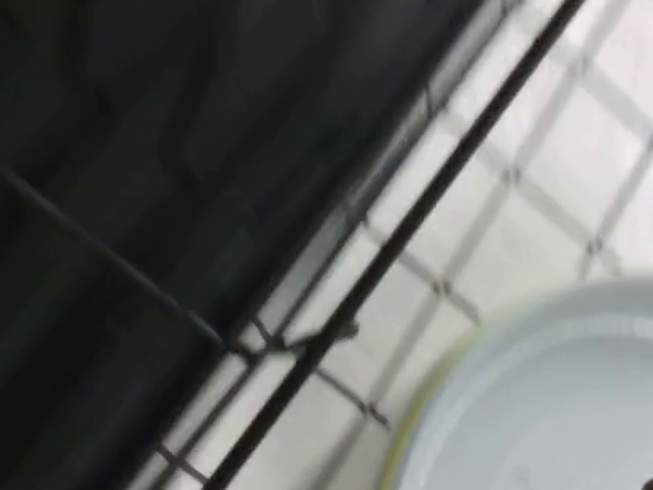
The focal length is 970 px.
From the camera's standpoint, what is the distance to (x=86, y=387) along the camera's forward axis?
0.290 meters

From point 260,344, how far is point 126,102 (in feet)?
0.285

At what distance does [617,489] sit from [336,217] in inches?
5.30

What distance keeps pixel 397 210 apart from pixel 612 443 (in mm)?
110

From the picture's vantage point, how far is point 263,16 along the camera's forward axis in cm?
33.3

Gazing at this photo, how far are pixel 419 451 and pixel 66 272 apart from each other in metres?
0.121

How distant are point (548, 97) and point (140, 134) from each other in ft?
0.502

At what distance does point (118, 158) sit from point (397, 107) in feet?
0.326

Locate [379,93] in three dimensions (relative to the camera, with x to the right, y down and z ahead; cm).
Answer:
(1.9, -5.3, 34.3)

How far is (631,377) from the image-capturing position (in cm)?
33.3

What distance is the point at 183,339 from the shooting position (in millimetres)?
303

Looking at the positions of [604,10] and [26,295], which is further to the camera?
[604,10]

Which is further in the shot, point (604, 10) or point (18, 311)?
point (604, 10)

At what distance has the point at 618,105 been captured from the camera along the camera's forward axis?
0.376 meters

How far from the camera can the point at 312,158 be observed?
0.329m

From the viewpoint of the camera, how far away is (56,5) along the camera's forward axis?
31.0cm

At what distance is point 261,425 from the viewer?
1.006ft

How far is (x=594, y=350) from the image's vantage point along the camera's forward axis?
0.325 metres

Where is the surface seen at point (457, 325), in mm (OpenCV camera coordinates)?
(46, 28, 338)

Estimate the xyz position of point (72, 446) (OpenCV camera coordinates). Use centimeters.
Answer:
(-7.5, 6.0, 28.6)

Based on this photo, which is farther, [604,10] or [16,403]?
[604,10]
